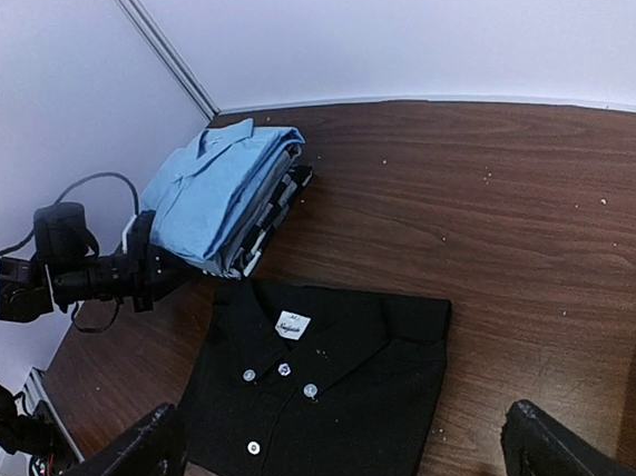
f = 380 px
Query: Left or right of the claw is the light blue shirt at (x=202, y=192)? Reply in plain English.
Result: Pretty sure it's left.
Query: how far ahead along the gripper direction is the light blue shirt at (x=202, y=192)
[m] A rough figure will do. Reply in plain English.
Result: It's 0.39 m.
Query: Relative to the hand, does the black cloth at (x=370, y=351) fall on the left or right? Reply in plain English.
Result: Right, that's it.
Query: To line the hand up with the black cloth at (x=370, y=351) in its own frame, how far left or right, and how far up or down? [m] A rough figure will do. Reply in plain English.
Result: Aligning the claw with the black cloth at (x=370, y=351) in the tool frame takes 0.02 m to the right and 0.14 m down.
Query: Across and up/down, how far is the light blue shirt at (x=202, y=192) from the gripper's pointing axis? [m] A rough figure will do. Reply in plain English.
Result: Move the gripper 0.18 m to the left and 0.06 m down.
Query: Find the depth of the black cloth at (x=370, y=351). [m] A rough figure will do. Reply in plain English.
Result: Looks like 0.32 m.
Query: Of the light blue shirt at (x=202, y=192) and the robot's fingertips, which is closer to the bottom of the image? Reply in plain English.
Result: The robot's fingertips are closer to the bottom edge than the light blue shirt at (x=202, y=192).
